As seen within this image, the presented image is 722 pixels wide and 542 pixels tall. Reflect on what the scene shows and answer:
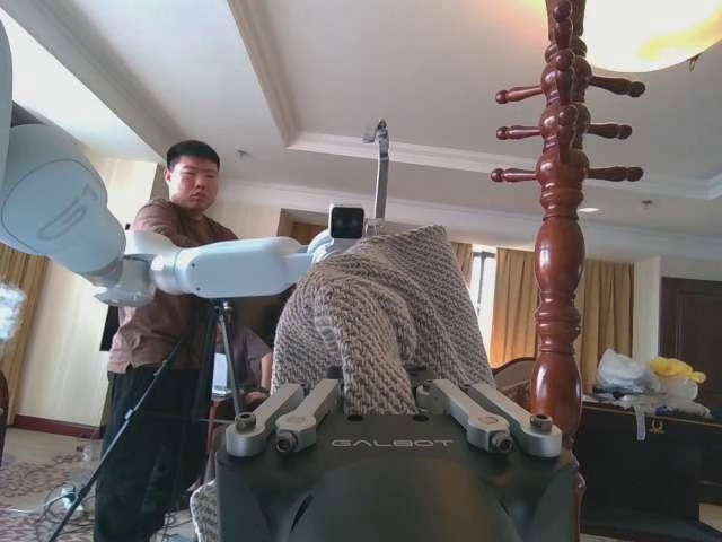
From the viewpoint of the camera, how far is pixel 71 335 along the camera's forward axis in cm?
394.0

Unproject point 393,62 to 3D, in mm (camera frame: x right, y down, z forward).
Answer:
(219, -1245, 2586)

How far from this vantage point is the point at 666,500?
308.2cm

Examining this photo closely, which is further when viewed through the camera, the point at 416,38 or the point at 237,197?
the point at 237,197

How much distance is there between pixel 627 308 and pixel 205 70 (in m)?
4.68

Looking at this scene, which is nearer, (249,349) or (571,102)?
(571,102)

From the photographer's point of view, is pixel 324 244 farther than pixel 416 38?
No

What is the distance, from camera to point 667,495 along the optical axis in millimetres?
3081

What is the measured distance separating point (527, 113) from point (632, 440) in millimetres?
2383

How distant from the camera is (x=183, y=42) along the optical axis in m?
2.52

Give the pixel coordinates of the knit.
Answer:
(371, 315)

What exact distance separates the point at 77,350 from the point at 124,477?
2.91 m

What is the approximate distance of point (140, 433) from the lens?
1549 millimetres

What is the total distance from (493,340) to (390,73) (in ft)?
10.86

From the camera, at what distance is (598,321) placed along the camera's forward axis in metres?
4.75

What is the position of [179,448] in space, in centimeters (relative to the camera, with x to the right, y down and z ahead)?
(-66.1, 65.6, 164.8)

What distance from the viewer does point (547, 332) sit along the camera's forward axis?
0.74m

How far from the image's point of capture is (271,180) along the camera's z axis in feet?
15.00
